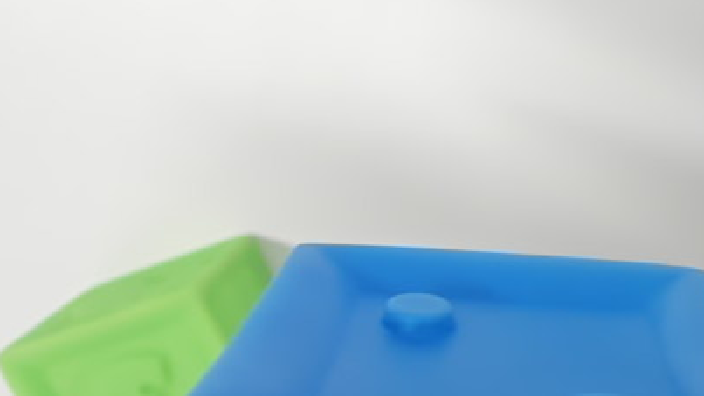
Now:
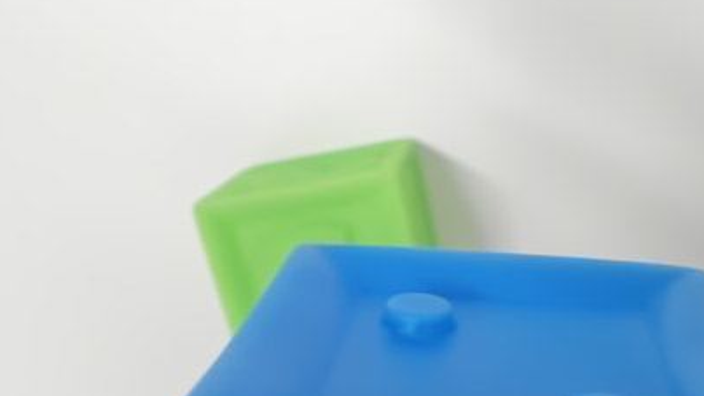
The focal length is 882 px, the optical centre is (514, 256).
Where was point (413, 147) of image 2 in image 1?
[252, 242]
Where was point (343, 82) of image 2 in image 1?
[167, 188]
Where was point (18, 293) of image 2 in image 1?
out of view
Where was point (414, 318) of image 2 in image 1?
moved
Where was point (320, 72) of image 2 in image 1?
[142, 181]
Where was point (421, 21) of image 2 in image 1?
[235, 113]
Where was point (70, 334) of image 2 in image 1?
out of view
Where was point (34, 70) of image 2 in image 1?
out of view
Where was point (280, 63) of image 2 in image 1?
[99, 179]
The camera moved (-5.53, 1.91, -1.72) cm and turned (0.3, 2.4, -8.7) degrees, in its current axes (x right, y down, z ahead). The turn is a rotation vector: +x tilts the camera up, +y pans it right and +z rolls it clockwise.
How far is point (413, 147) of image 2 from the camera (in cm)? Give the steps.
Same point in image 1: (252, 242)
Lens distortion: small
With the camera's turn undone = (252, 242) rotated by (-0.3, -2.4, 8.7) degrees = (216, 204)
Parallax in x = 216 - 413 = -197 px
Pixels from centre = 216 - 514 = -298 px
Depth = (focal length × move right - pixels from centre × move ahead) / parallax = (882 × (-5.53) - (-298) × (-1.72)) / (-197) = (-4877.46 - 512.56) / (-197) = -5390.02 / (-197) = 27.4 cm
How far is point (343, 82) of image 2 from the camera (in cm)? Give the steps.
Same point in image 1: (167, 188)
Lens distortion: small
With the camera's turn undone = (167, 188) rotated by (-0.3, -2.4, 8.7) degrees = (138, 136)
Parallax in x = 138 - 343 = -205 px
Pixels from centre = 138 - 514 = -376 px
Depth = (focal length × move right - pixels from centre × move ahead) / parallax = (882 × (-5.53) - (-376) × (-1.72)) / (-205) = (-4877.46 - 646.72) / (-205) = -5524.18 / (-205) = 26.9 cm
